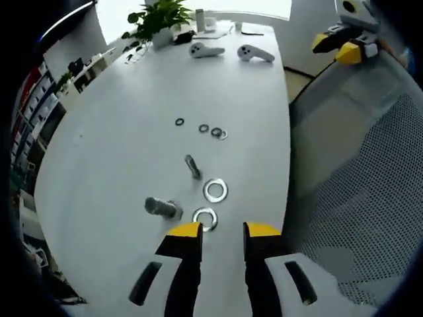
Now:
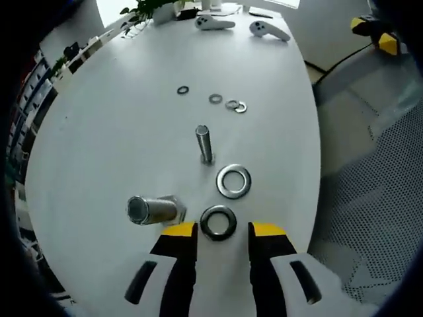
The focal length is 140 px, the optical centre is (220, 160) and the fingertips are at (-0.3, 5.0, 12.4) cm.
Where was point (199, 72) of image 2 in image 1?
[191, 104]
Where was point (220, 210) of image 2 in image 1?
[206, 211]
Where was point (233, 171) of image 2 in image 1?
[215, 183]
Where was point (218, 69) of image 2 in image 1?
[207, 100]
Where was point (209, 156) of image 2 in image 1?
[196, 173]
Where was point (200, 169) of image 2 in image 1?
[192, 182]
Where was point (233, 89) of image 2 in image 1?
[218, 118]
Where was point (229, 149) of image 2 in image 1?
[212, 167]
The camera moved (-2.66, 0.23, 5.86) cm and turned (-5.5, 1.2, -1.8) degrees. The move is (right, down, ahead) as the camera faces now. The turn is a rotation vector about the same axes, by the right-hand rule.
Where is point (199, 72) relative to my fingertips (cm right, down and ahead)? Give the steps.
In image 1: (191, 104)
Lens distortion: too large to triangulate
Depth by eye ≈ 21.0 cm
Right of the camera ≈ -3.8 cm
Down from the camera ≈ -15.5 cm
Offset = (right, down, depth) - fingertips = (-3.8, -15.5, 21.0) - (-0.3, 5.0, 12.4) = (-3.5, -20.5, 8.6) cm
Would closing now pinch that exact spot? no
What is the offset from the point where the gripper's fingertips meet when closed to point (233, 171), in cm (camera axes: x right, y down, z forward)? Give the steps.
In image 1: (215, 183)
Lens distortion: small
Without the rotation = (215, 183) rotated by (5.5, -1.2, 1.8) degrees = (212, 169)
Disparity in x = 212 - 233 = -21 px
Pixels from centre = 212 - 220 = -8 px
Depth = (focal length · move right - pixels from centre · move ahead) / disparity = (140 · (-2.66) - (-8) · 5.86) / (-21) = (-372.4 - (-46.88)) / (-21) = -325.52 / (-21) = 15.5 cm
Right of the camera = (x - centre x) · depth / focal length = (233 - 220) · 15.5 / 140 = 1.4 cm
Down from the camera = (y - centre y) · depth / focal length = (171 - 160) · 15.5 / 140 = 1.2 cm
Offset = (right, down, depth) - fingertips = (1.4, 1.2, 15.5) - (-0.3, 5.0, 12.4) = (1.7, -3.8, 3.1) cm
Would closing now pinch that exact spot? no
